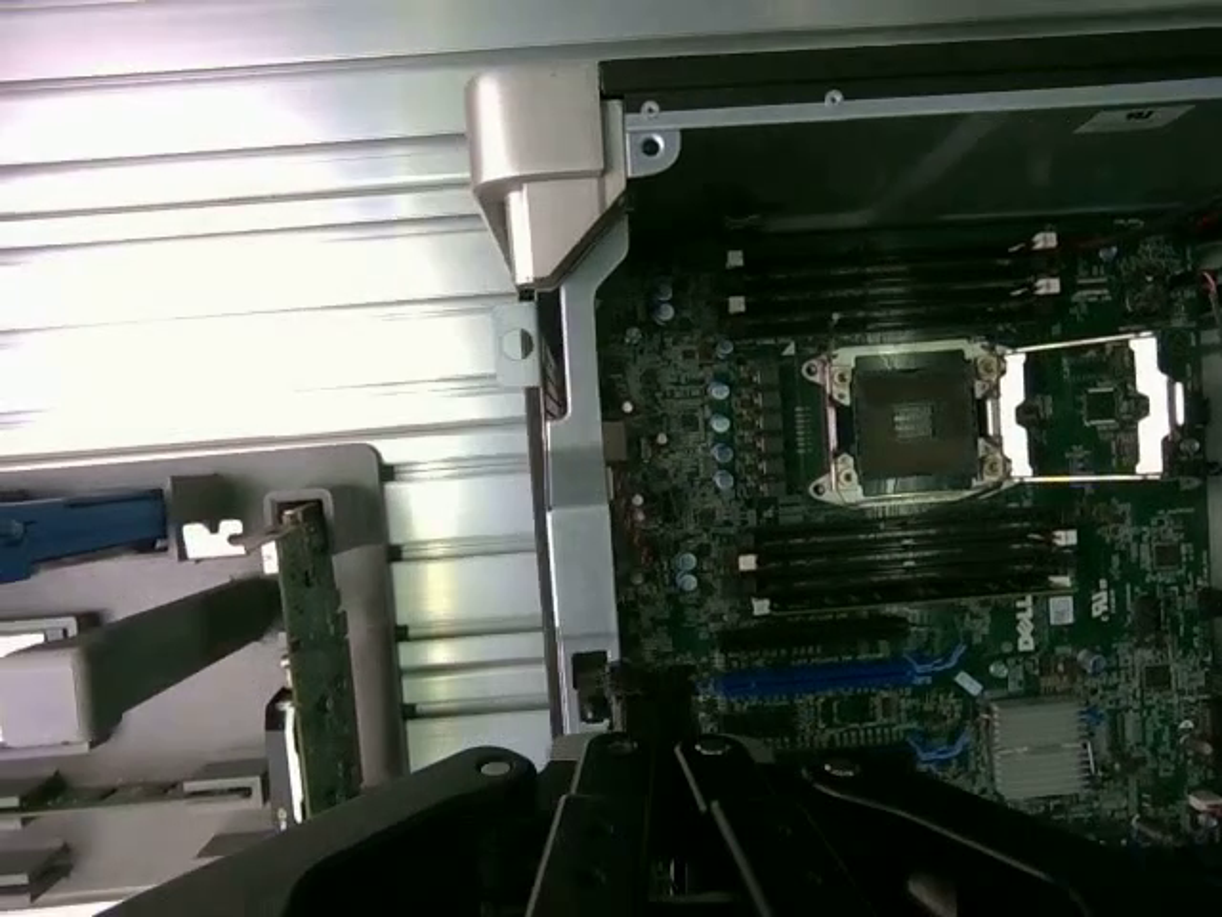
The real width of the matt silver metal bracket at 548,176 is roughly 1.6in.
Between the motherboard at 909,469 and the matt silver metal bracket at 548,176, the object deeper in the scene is the motherboard.
